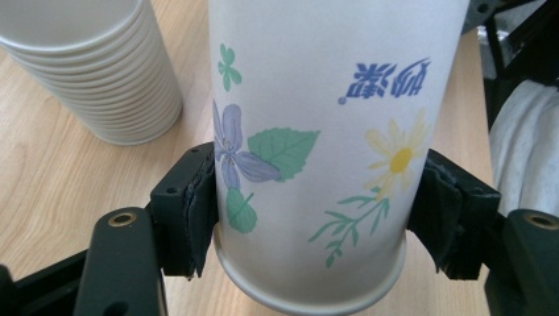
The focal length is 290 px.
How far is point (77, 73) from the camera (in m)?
0.136
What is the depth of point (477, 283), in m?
0.196
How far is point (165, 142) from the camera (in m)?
0.211
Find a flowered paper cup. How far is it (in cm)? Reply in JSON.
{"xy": [331, 69], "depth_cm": 5.2}
